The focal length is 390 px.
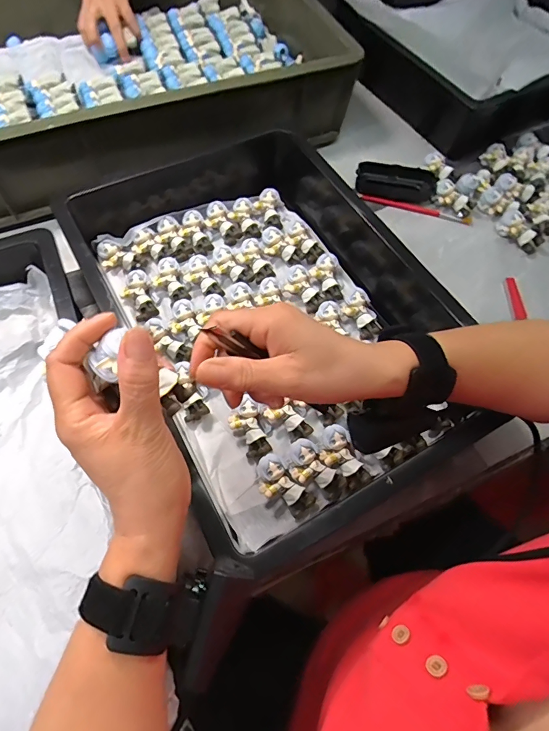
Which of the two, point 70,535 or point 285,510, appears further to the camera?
point 285,510

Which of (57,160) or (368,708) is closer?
(368,708)

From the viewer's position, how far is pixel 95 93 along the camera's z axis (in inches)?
22.02

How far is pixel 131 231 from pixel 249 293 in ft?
0.551

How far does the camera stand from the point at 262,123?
525mm

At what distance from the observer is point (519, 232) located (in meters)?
0.487

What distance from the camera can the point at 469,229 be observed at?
51.8 cm

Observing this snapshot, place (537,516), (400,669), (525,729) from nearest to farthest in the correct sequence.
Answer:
(525,729), (400,669), (537,516)

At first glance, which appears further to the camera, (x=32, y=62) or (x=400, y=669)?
(x=32, y=62)

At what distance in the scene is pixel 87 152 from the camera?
19.72 inches

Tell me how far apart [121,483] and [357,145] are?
1.945ft

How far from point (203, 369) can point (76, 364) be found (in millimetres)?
70

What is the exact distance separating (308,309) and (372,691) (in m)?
0.353

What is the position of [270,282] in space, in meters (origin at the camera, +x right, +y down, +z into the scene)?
(-0.005, -0.096, 0.461)

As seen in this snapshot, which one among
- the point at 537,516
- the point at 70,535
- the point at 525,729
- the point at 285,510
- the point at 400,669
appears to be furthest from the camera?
the point at 537,516

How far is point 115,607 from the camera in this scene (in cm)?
19.4

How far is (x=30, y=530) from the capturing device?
1.012 ft

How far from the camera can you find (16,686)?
0.256 m

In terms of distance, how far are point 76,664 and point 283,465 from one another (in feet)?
0.700

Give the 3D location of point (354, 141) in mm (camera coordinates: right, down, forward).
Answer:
(118, -334, 600)

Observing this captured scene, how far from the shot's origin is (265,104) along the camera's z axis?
512 mm

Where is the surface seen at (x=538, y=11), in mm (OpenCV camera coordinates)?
(355, -478, 553)

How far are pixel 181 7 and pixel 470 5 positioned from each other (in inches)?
17.81
